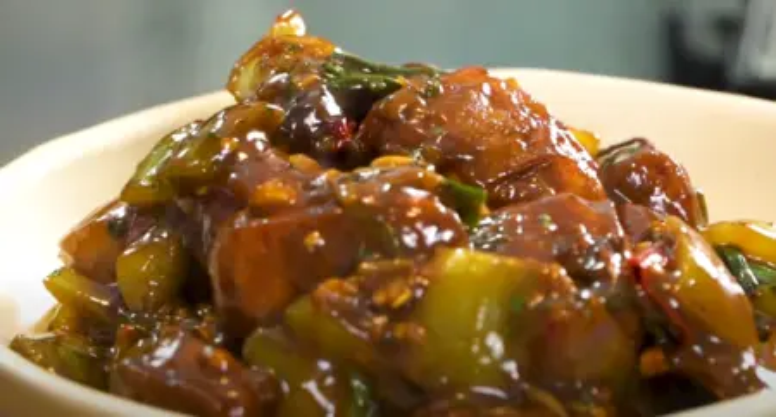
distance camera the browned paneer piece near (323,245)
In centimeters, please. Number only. 26.0
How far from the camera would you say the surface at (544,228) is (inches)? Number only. 10.5
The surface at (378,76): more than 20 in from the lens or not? no
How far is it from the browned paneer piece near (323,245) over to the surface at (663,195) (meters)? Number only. 0.086
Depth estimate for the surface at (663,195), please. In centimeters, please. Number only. 32.0
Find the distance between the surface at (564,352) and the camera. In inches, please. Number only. 9.9
